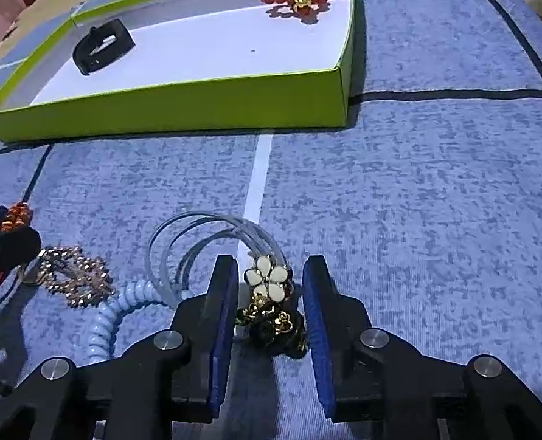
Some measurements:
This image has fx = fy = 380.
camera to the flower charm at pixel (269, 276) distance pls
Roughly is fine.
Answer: 0.12 meters
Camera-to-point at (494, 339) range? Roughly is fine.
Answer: 0.10 meters
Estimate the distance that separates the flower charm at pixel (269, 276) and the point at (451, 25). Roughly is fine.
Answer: 0.19 meters
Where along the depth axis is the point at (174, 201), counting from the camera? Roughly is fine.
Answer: 0.17 meters
